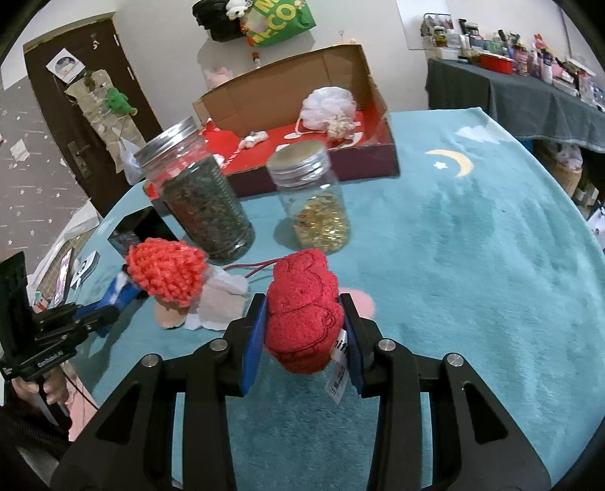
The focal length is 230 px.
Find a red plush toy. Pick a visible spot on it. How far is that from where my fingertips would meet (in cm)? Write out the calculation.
Where the fingertips would meet: pixel (302, 305), depth ≈ 12.9 cm
Red plush toy: pixel (305, 311), depth ≈ 10.0 cm
Forward = object depth - fingertip depth = 10.0 - 12.9 = -2.9 cm
Right of the fingertips ≈ 0.1 cm
Down from the fingertips ≈ -0.6 cm
Straight-line distance = sqrt(forward^2 + right^2 + down^2) = sqrt((-2.9)^2 + 0.1^2 + (-0.6)^2) = 3.0 cm
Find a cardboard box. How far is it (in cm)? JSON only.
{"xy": [263, 99], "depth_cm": 41.3}
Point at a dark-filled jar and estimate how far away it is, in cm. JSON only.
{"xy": [183, 171], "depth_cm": 15.0}
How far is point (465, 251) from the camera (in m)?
0.137
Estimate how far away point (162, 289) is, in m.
0.149
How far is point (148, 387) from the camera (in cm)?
5.0
